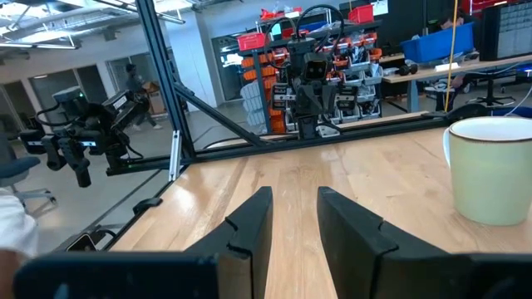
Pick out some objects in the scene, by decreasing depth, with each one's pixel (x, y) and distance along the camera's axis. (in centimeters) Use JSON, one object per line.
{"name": "red plastic bin", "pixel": [253, 41], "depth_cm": 249.2}
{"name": "gray office chair", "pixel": [13, 170], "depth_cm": 249.0}
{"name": "blue plastic bin", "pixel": [435, 46], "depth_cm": 209.3}
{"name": "light green mug", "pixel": [489, 159], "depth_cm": 30.4}

